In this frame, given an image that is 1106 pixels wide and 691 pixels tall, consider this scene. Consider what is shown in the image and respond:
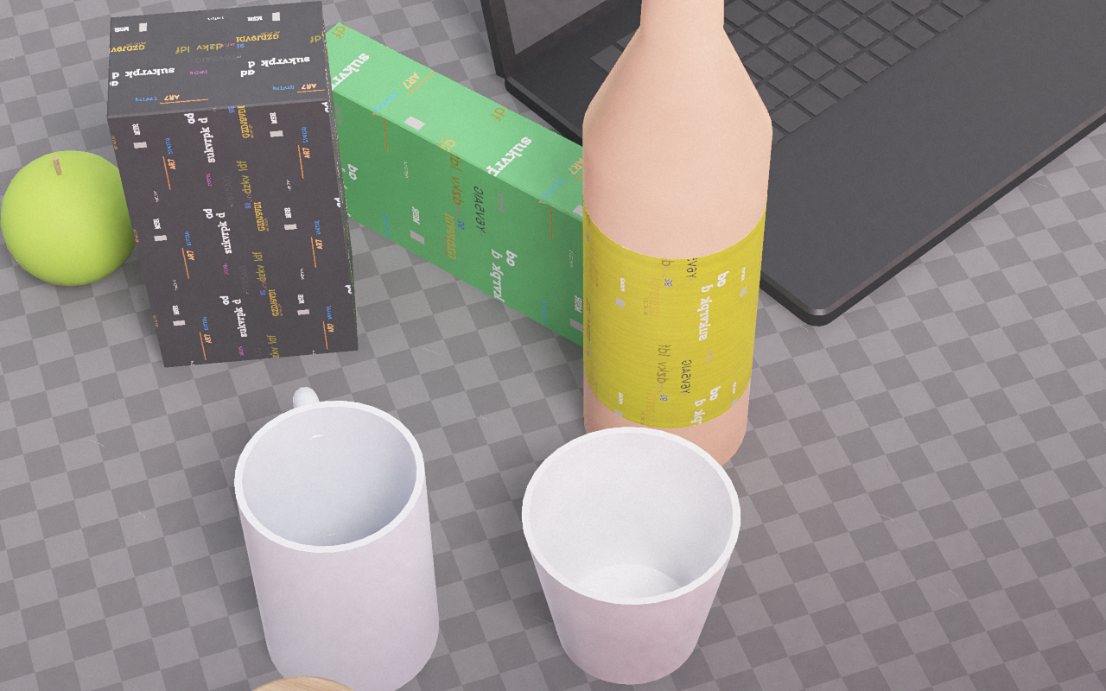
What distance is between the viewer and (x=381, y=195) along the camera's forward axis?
1072 mm

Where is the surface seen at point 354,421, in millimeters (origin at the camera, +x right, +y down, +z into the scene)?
(-81, 31, 891)

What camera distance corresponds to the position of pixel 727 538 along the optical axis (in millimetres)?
889

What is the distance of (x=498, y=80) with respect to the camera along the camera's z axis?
1169 millimetres

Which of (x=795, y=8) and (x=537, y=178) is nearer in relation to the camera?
(x=537, y=178)

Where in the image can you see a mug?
(333, 499)

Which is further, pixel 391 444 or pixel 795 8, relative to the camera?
pixel 795 8

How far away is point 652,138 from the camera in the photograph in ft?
2.771

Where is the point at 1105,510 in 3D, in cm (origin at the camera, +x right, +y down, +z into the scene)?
(24.8, 7.4, 98.2)

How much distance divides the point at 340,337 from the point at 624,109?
0.246 m

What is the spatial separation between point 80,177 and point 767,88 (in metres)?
0.356

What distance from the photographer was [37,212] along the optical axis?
1033 mm

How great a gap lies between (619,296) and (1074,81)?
0.360 meters

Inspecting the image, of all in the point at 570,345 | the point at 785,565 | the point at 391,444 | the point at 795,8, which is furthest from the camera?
the point at 795,8

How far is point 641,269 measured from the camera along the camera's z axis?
2.918ft

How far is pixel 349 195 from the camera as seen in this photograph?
3.577ft

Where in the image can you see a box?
(460, 180)

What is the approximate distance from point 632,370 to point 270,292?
0.182 m

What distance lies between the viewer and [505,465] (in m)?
1.002
